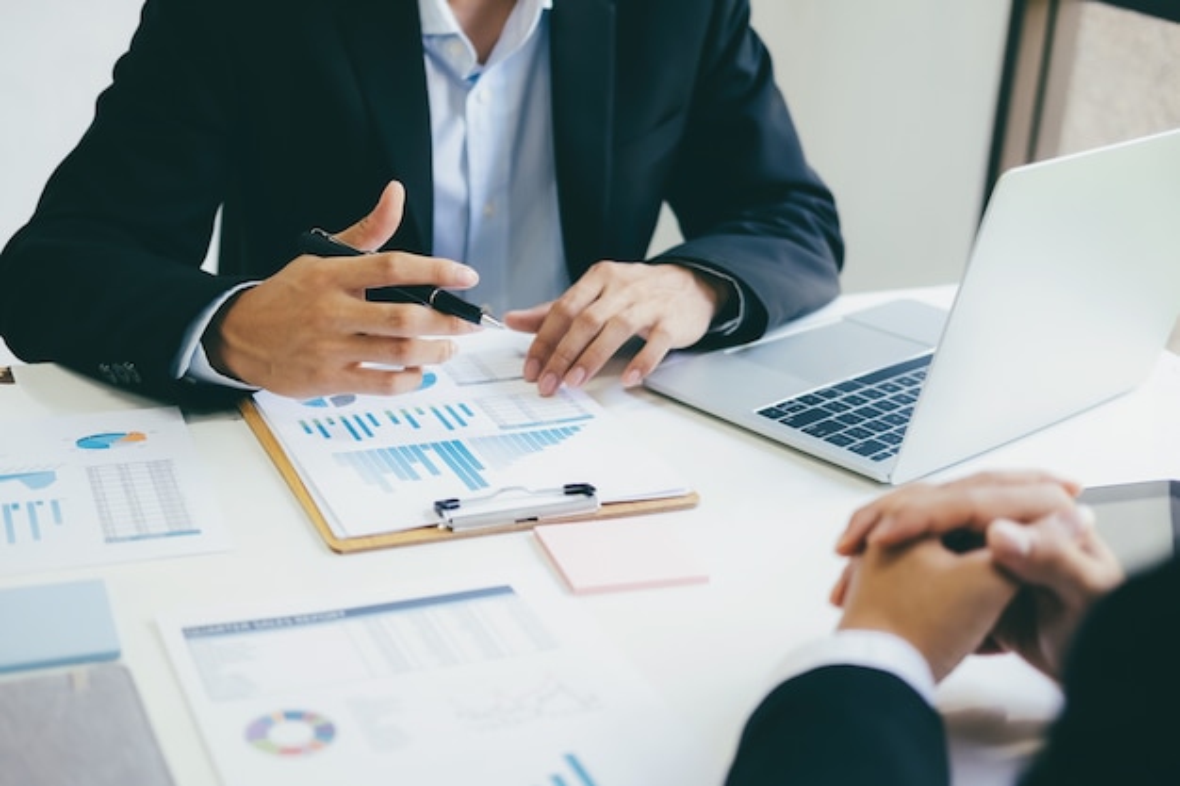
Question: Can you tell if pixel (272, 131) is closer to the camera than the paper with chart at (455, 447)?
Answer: no

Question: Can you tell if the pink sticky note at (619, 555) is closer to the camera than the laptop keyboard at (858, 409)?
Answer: yes

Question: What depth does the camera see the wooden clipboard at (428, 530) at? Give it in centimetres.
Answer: 118.5 centimetres from the camera.

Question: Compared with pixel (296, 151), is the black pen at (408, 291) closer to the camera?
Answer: yes

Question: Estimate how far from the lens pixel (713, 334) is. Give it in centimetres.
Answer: Maybe 145.5 centimetres.

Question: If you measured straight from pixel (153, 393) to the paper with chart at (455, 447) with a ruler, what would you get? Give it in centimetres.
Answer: Best guess: 19.5 centimetres.

